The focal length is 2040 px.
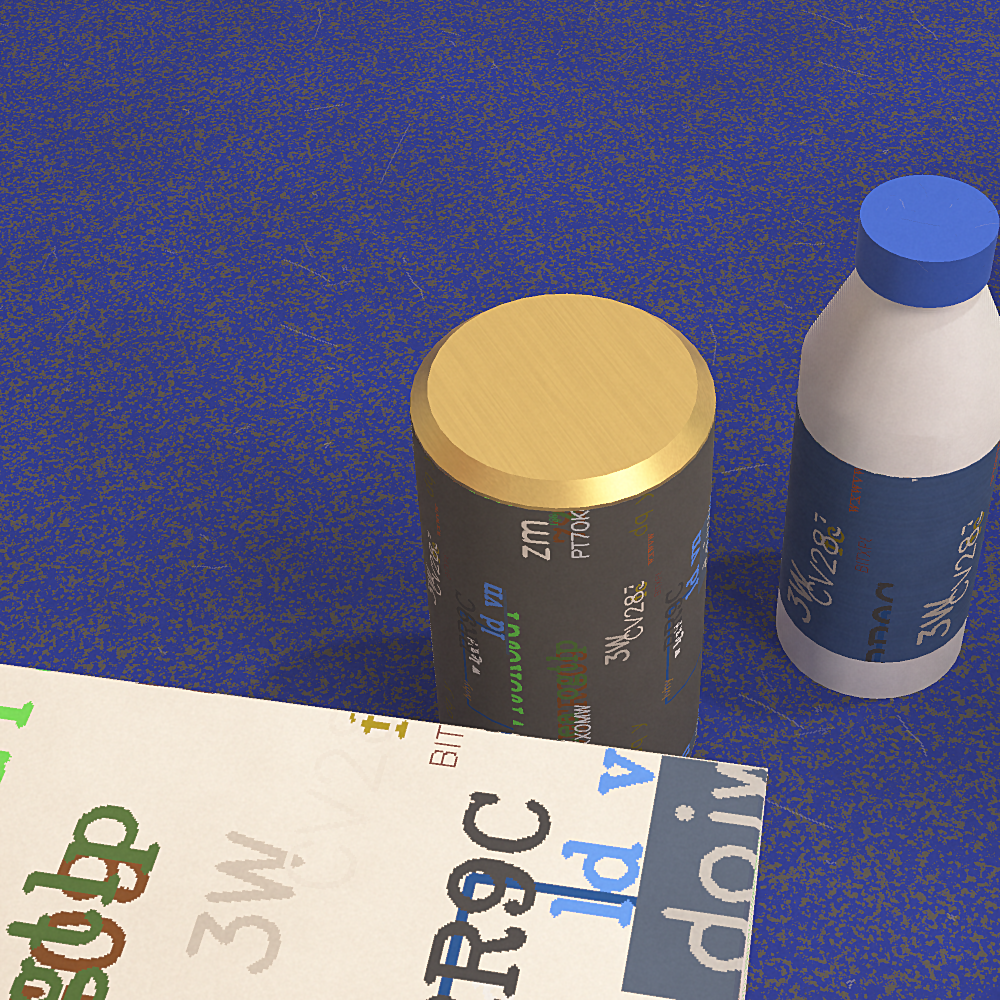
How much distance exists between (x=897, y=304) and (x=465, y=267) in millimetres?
229

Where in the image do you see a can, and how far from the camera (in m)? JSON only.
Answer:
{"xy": [566, 521], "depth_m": 0.421}

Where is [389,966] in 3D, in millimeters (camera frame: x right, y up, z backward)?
(-16, -68, -296)

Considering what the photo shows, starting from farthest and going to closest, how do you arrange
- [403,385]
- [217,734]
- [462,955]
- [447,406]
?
1. [403,385]
2. [447,406]
3. [217,734]
4. [462,955]

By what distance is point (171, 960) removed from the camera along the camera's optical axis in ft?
0.979

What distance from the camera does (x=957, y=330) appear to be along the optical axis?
1.476 ft

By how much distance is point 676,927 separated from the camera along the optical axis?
29.9cm

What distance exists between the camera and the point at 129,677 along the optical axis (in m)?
0.543

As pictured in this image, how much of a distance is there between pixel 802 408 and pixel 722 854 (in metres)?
0.192

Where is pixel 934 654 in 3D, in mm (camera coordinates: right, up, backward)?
(111, -39, -521)

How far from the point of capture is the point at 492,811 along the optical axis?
0.314 metres

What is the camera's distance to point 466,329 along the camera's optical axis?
450 mm

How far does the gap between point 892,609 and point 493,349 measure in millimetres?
128

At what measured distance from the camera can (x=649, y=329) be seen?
44.8 centimetres

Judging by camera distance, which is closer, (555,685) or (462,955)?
(462,955)

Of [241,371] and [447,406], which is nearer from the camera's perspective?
[447,406]

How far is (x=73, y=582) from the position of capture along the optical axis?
1.859 ft

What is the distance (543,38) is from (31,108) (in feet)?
0.604
